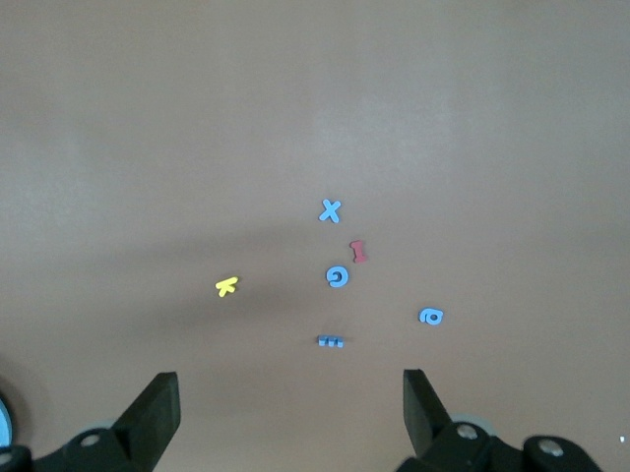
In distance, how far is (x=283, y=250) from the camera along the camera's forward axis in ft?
1.87

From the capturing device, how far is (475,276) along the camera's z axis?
579 millimetres

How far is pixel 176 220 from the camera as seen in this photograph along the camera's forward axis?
56.3cm

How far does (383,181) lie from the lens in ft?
1.83

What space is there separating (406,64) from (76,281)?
0.58 meters

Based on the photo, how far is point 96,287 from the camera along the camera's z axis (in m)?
0.58

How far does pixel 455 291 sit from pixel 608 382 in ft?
0.97

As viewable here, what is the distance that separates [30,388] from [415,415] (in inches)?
27.47

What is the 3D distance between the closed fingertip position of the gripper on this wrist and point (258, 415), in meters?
0.50

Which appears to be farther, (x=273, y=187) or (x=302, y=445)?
(x=302, y=445)

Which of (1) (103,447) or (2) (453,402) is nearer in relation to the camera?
(1) (103,447)

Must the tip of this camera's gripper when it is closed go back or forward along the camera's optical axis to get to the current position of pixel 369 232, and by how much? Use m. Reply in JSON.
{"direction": "forward", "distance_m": 0.405}

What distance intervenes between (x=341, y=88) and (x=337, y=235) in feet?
0.69

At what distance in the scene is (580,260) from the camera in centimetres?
57.5

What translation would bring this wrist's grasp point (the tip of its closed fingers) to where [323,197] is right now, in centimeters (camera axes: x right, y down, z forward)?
(2.0, -11.9, 39.7)

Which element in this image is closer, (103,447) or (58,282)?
(103,447)

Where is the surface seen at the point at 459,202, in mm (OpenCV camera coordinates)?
(210, -53, 563)

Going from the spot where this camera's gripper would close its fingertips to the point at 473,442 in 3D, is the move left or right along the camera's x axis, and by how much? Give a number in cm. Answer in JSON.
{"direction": "right", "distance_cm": 5.2}

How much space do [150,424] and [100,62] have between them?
571 millimetres

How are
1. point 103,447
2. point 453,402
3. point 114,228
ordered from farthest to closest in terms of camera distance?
point 453,402
point 114,228
point 103,447

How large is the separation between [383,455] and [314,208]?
0.42 meters

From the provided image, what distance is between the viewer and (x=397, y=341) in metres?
0.59

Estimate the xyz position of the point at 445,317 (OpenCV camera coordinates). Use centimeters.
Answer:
(19.8, 12.3, 58.7)

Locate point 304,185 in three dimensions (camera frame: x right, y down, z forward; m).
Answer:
(-0.019, -0.076, 0.558)

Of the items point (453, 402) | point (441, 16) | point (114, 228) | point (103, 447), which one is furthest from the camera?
point (453, 402)

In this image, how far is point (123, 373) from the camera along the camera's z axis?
1.948ft

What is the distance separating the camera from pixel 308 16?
0.53 meters
